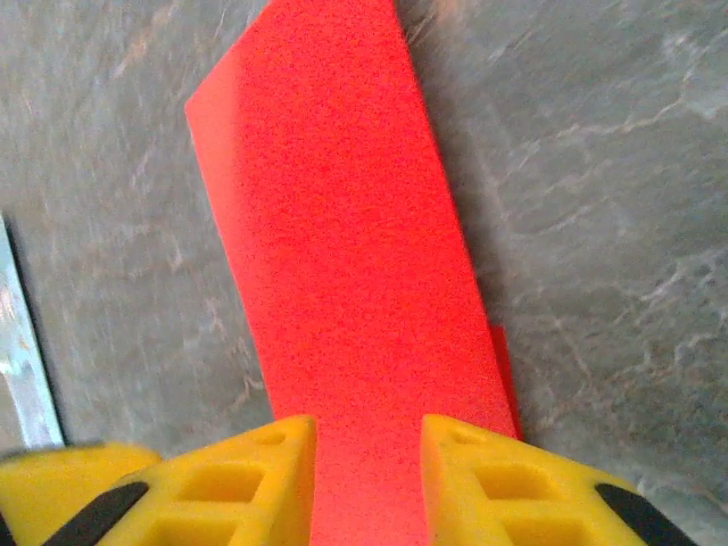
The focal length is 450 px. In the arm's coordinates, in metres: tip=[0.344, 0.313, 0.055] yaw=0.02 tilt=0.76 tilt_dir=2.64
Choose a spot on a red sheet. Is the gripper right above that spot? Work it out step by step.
Red sheet: at (337, 221)
Spot straight below the gripper: (447, 392)
Error right in the image ≈ -0.036 m
Error up in the image ≈ 0.045 m
Image right, in the arm's axes = (cos(yaw), sin(yaw)) = (cos(0.02), sin(0.02)) = (1.000, 0.020)
Image up, in the arm's axes = (-sin(yaw), cos(yaw)) = (-0.020, 1.000)
Move = error right * image right + error up * image up = -0.036 * (1.000, 0.020) + 0.045 * (-0.020, 1.000) = (-0.037, 0.044) m
Goal = tip + move = (0.344, 0.313) + (-0.037, 0.044) = (0.307, 0.357) m
Length of the move = sqrt((-0.037)^2 + 0.044^2) = 0.057 m
Lined up (within 0.02 m)? 0.057 >= 0.02, so no
